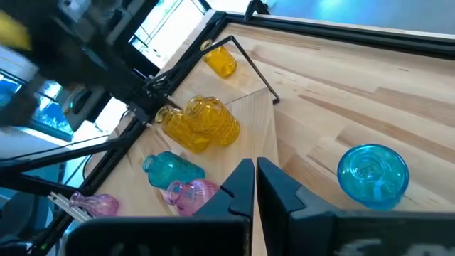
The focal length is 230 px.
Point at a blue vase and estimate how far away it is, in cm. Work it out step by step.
Pixel: (373, 173)
Edges: (358, 201), (388, 148)
Size in the image = √((388 − 358)² + (201 − 148)²) = 61 px
True size ≈ 6.9 cm
Depth = focal length × true size / size in the image = 230 × 6.9 / 61 = 26.0 cm
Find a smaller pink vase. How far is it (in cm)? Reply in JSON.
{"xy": [100, 205], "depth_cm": 58.1}
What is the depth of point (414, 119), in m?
0.325
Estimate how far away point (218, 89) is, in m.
0.613
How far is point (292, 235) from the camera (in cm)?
5.7
